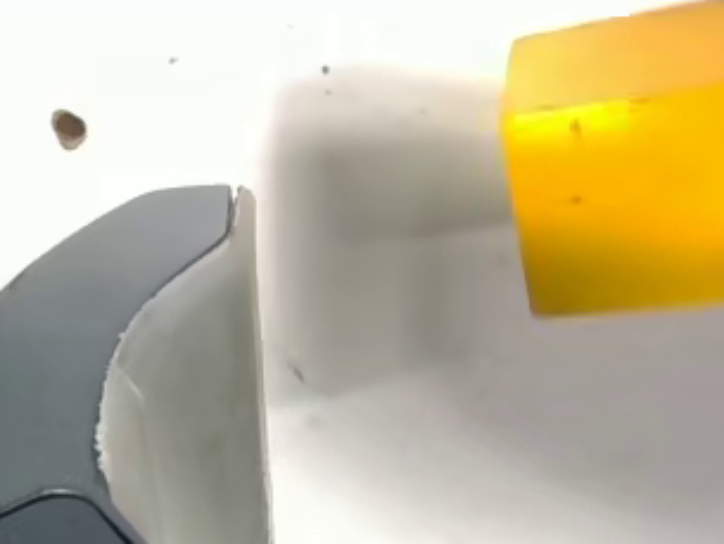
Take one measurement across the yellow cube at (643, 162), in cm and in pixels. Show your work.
Actual size ≈ 5.4 cm
Endpoints: (627, 17), (660, 310)
Apparent size = sqrt((660 - 627)^2 + (310 - 17)^2) = 295 px
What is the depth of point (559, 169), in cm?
15.6
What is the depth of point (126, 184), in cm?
22.9
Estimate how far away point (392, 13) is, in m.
0.188
